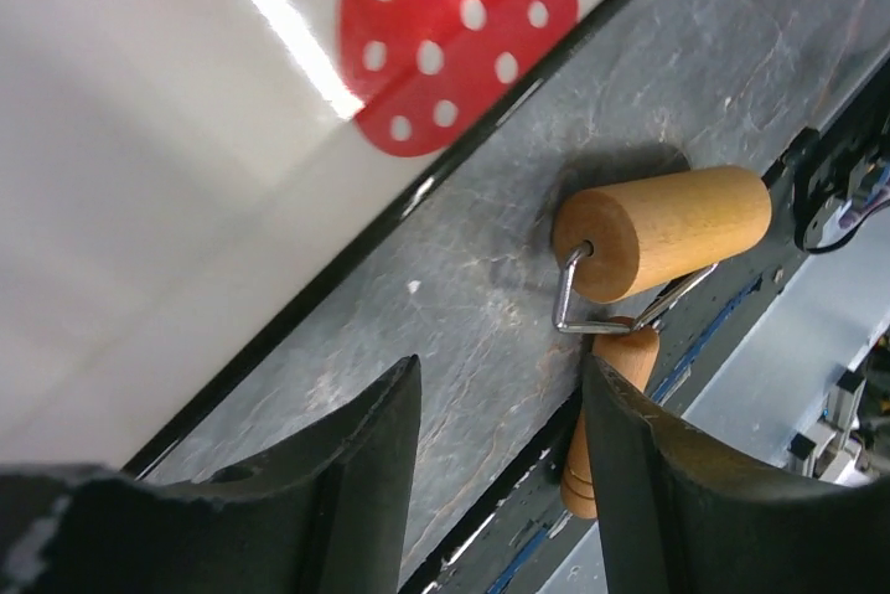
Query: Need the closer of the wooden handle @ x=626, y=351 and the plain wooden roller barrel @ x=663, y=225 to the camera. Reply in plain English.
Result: Comparing how far the wooden handle @ x=626, y=351 and the plain wooden roller barrel @ x=663, y=225 are from the camera, the nearer is the plain wooden roller barrel.
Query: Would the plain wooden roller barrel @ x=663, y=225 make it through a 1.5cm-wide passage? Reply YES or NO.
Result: NO
